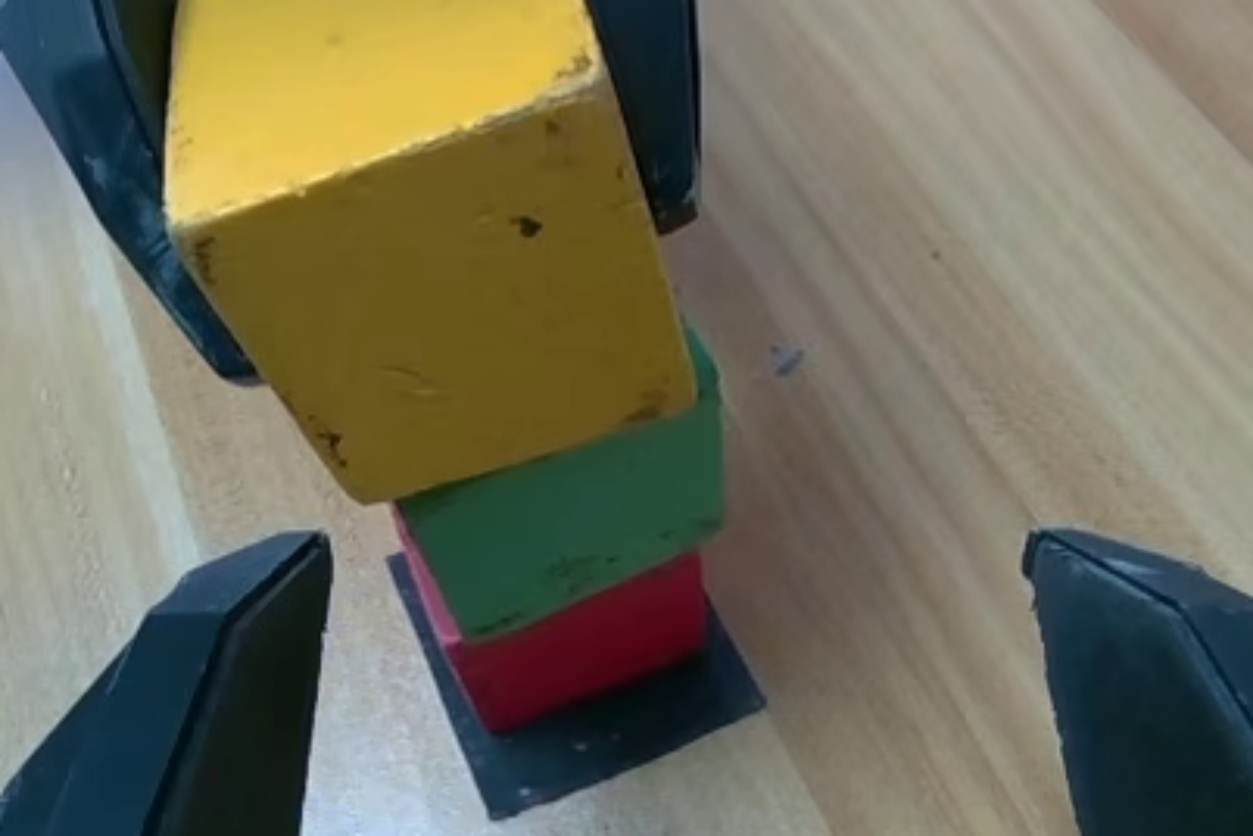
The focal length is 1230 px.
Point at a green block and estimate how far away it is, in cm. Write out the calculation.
Location: (528, 538)
Edges: (441, 587), (720, 420)
Size in the image = √((720 - 441)² + (587 - 420)²) = 325 px
True size ≈ 4.2 cm
Distance from the camera = focal length · true size / size in the image = 1230 · 4.2 / 325 = 15.9 cm
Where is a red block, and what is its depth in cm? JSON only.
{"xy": [640, 625], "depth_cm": 19.9}
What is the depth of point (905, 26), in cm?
27.8
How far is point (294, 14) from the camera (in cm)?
11.5
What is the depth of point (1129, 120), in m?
0.257
